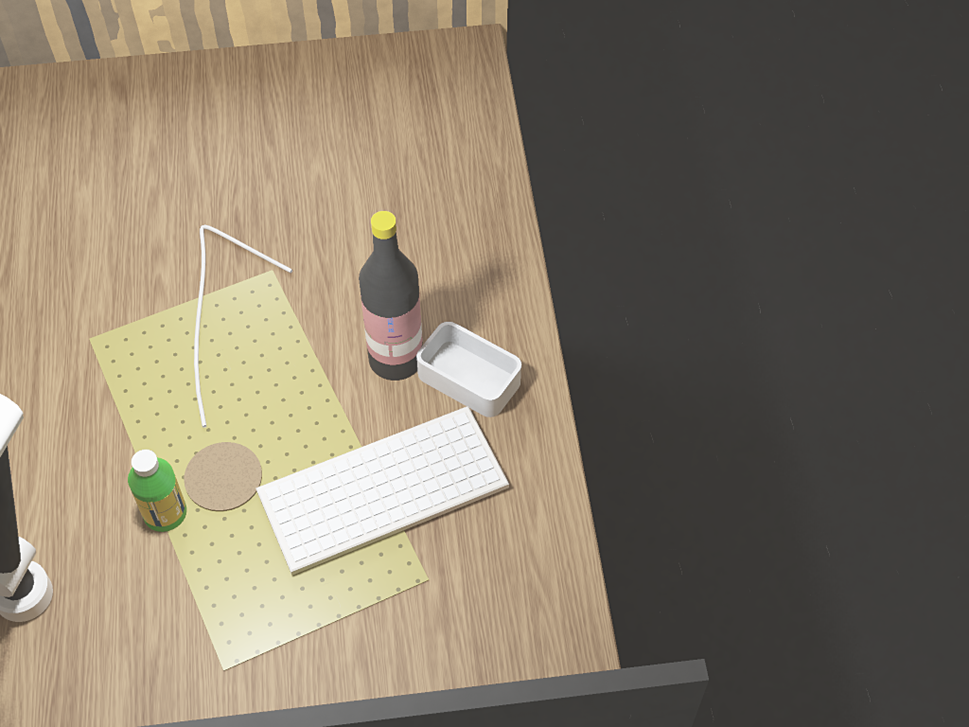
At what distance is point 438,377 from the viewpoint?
6.313ft

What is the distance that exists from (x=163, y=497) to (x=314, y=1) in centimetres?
88.9

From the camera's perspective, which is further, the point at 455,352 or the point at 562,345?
the point at 562,345

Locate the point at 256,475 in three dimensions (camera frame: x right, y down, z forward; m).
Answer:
(-0.298, 0.147, 1.874)

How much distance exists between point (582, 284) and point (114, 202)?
4.304 feet

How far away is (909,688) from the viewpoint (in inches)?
105.68

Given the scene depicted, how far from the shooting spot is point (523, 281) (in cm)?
205.4

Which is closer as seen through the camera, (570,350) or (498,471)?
(498,471)

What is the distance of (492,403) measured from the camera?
6.241 ft

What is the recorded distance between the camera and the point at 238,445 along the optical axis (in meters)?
1.899

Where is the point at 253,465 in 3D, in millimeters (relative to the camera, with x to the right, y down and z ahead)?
(-304, 134, 1883)

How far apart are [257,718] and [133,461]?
1.866 ft

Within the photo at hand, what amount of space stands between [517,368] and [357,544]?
12.64 inches

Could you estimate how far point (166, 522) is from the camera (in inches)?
71.44

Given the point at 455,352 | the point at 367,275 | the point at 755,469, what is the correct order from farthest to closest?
the point at 755,469 > the point at 455,352 > the point at 367,275

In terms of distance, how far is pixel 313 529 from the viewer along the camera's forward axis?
1821 mm

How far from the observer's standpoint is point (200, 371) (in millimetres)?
1967

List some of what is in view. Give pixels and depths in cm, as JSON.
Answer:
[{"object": "coaster", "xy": [222, 476], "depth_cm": 187.4}, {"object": "keyboard", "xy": [380, 489], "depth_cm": 184.9}]
